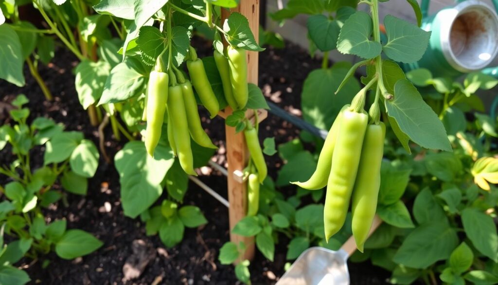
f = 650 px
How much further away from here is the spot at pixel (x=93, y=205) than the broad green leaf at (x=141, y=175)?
Roughly 14.2 cm
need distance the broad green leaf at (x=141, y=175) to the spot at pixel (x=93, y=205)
Roughly 17.9 cm
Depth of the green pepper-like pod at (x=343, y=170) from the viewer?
Roughly 55.9 cm
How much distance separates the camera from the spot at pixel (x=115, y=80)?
Roughly 68.7 cm
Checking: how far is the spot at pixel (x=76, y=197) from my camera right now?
Roughly 97.4 cm
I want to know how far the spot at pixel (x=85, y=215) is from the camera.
Roughly 95.4 cm
